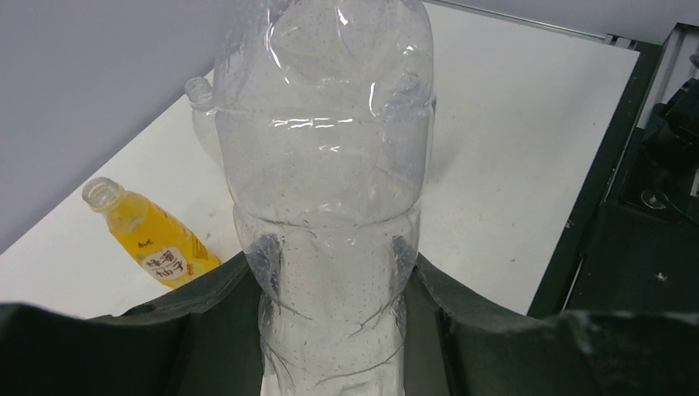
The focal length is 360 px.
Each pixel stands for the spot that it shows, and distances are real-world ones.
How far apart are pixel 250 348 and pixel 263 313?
0.014 metres

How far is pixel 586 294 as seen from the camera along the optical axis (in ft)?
1.361

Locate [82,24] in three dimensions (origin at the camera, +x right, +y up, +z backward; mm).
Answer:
(-394, 265, -525)

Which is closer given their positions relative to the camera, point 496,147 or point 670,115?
point 670,115

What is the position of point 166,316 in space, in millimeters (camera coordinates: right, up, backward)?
(-33, -21, -65)

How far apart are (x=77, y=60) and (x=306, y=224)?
632 mm

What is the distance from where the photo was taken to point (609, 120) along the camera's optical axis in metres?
0.541

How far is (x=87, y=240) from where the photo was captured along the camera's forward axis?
0.553m

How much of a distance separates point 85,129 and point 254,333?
660 millimetres

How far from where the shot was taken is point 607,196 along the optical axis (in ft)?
1.563

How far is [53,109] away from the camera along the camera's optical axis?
21.38 inches

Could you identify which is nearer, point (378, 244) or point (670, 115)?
point (378, 244)

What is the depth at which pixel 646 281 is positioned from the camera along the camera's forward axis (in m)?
0.410

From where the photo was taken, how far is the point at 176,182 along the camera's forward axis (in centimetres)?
58.9

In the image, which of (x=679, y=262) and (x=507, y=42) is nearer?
(x=679, y=262)

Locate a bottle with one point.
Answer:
(330, 165)

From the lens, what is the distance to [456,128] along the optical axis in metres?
0.570

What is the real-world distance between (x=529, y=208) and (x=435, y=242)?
13.8 cm
